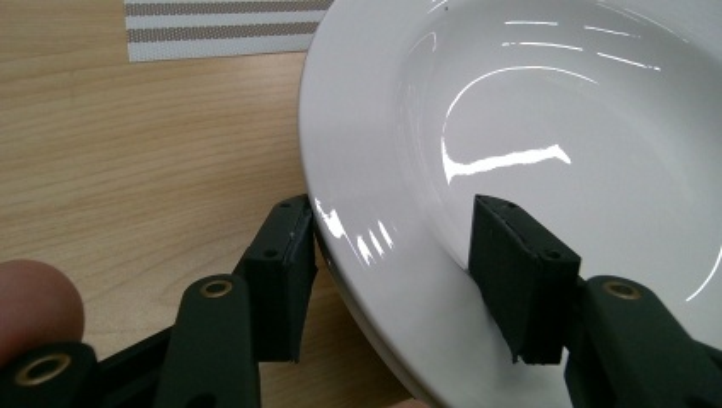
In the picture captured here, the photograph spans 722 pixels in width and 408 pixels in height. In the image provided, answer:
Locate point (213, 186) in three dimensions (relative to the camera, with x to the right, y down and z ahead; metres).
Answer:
(-0.059, -0.007, 0.148)

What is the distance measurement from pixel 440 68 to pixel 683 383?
13.7 cm

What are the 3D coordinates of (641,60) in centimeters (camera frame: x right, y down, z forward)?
(13.5, -7.0, 17.7)

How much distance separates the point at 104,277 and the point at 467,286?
0.12 meters

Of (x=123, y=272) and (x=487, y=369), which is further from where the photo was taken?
(x=123, y=272)

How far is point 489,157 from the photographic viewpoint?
0.16 meters

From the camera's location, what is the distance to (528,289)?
68 millimetres

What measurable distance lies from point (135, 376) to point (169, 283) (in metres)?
0.07

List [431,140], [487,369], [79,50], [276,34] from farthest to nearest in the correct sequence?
[276,34] > [79,50] > [431,140] > [487,369]

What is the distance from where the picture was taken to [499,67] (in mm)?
174

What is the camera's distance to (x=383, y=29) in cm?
13.3

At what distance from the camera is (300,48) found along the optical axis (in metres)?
0.20

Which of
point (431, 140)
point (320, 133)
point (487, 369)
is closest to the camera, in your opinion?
point (487, 369)

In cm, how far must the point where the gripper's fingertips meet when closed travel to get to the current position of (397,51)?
6.3

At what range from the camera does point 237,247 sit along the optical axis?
0.449 ft

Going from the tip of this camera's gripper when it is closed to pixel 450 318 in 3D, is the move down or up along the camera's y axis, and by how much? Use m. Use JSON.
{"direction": "down", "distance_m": 0.017}

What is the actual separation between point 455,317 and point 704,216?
155 millimetres

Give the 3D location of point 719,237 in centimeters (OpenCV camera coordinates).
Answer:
(15.1, 1.4, 15.5)

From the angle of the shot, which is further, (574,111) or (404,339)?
(574,111)

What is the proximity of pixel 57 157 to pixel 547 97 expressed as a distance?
0.700 ft

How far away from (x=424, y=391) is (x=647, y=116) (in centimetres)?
18.1

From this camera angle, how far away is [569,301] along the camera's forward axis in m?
0.07

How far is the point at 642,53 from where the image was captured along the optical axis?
0.581 ft

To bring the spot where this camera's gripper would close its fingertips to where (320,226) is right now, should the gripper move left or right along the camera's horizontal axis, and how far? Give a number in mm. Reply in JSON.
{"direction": "left", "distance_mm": 19}

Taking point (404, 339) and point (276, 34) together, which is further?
point (276, 34)

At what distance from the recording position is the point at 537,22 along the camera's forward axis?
0.17 m

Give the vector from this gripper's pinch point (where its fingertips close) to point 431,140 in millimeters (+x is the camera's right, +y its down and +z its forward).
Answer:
(18, -33, 34)
